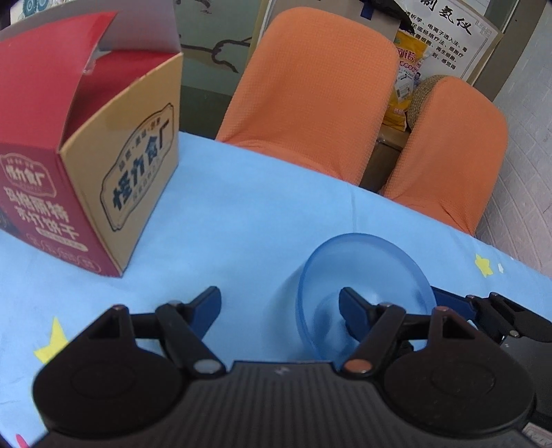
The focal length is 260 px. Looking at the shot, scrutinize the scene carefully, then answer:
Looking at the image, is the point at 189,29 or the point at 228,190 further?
the point at 189,29

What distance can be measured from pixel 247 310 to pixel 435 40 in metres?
1.172

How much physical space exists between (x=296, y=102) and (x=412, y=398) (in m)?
0.646

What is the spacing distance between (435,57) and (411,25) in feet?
0.888

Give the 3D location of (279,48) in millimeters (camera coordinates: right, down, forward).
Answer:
(-14, -438, 510)

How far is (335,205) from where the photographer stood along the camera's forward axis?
23.9 cm

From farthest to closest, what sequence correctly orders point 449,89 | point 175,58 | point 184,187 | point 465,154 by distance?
point 465,154, point 449,89, point 184,187, point 175,58

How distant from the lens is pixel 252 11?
2.613 ft

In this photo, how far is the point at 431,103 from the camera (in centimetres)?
54.6

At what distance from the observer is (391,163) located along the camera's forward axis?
0.887 meters

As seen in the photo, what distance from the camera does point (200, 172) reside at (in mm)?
222

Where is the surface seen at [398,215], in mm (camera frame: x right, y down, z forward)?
(122, -15, 259)

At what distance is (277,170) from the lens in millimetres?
248

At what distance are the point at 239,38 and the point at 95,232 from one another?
3.864ft

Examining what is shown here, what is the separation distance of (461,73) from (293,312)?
1.234 metres

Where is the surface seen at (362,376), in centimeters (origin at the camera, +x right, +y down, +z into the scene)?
(2.0, 3.8, 5.6)

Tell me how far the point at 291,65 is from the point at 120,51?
0.507 metres

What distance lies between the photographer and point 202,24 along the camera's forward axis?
0.856m

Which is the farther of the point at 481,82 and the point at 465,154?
the point at 481,82

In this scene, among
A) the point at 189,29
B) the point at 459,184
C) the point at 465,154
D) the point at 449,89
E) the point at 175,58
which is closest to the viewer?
the point at 175,58

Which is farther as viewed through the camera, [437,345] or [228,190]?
[228,190]

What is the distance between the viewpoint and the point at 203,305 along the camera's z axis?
114mm

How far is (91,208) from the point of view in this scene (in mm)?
96
